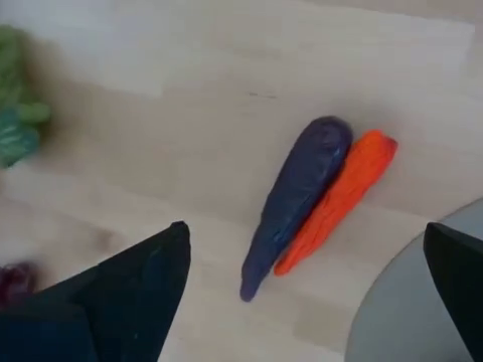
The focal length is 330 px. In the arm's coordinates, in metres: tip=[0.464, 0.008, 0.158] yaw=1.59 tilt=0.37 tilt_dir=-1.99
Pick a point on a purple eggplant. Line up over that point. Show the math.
Purple eggplant: at (314, 161)
Where the gripper would land: (355, 171)
Offset right in the picture ≈ -0.028 m
Offset up in the picture ≈ 0.007 m
Picture right, in the arm's axes = (cos(yaw), sin(yaw)) = (cos(1.59), sin(1.59)) = (-0.019, 1.000)
Picture up, in the arm's axes = (-sin(yaw), cos(yaw)) = (-1.000, -0.019)
Move = offset right × picture right + offset up × picture up = -0.028 × (-0.019, 1.000) + 0.007 × (-1.000, -0.019) = (-0.006, -0.028) m
Goal = tip + move = (0.464, 0.008) + (-0.006, -0.028) = (0.458, -0.020) m
Distance to move = √((-0.006)² + (-0.028)²) = 0.029 m
Lined up before the move (within 0.02 m)? 0.029 ≥ 0.02, so no
